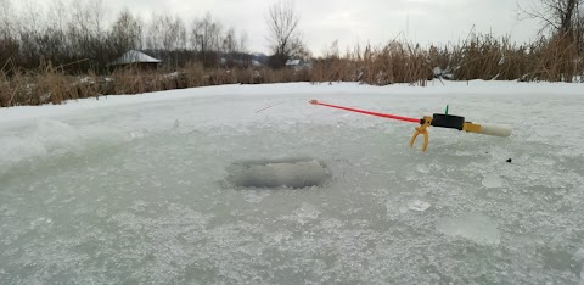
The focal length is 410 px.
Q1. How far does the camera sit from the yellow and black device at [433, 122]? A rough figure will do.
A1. 79 cm

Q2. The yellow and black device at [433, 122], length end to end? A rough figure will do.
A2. 37 cm

